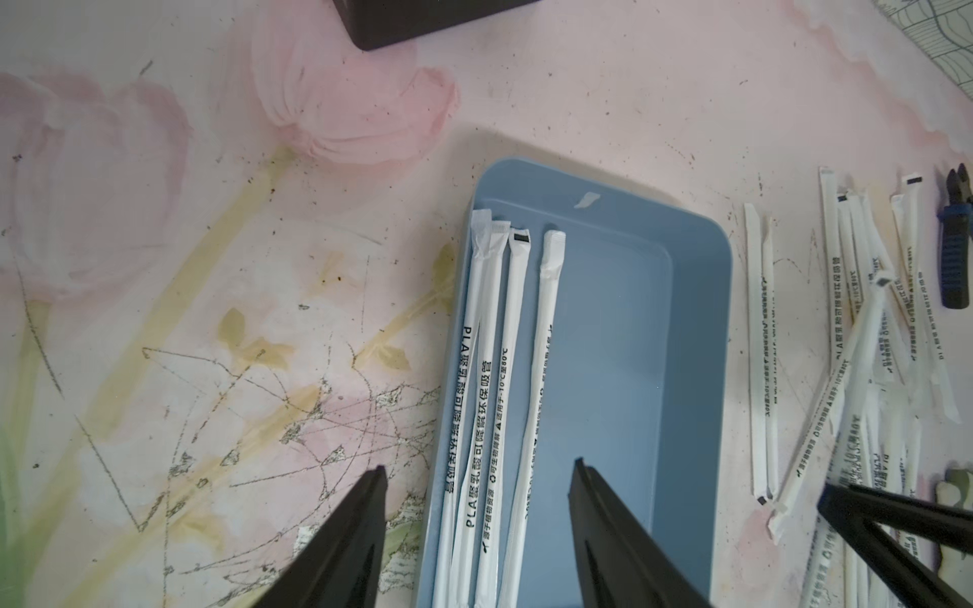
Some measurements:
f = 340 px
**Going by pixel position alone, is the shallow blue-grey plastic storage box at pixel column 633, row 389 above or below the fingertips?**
In the 2D image, the shallow blue-grey plastic storage box at pixel column 633, row 389 is above the fingertips.

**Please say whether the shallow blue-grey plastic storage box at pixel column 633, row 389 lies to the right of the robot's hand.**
yes

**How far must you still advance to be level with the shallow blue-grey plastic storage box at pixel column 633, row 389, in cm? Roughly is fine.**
13 centimetres from the fingertips.

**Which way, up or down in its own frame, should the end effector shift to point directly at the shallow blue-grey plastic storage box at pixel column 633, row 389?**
The gripper should go down.

